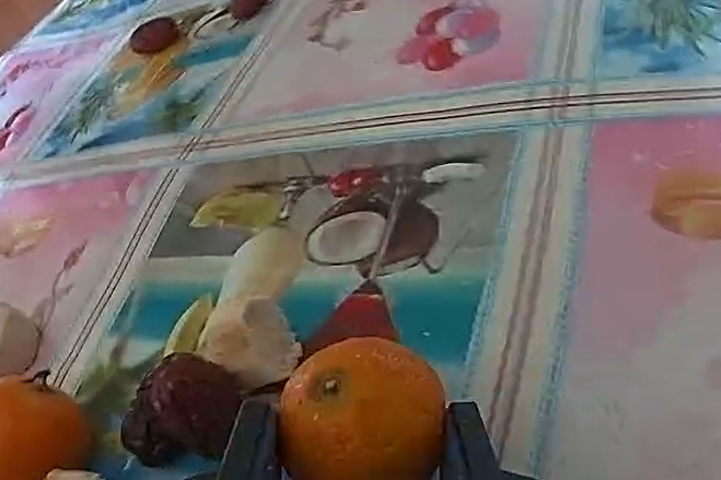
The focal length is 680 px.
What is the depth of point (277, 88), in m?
0.26
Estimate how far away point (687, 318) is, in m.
0.13
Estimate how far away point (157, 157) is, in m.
0.27
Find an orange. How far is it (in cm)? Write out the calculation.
Location: (363, 412)
Edge pixels: (278, 424), (442, 424)
Apparent size = 442 - 278 = 164 px
Actual size ≈ 2.8 cm
Depth = focal length · actual size / apparent size = 680 · 2.8 / 164 = 11.6 cm
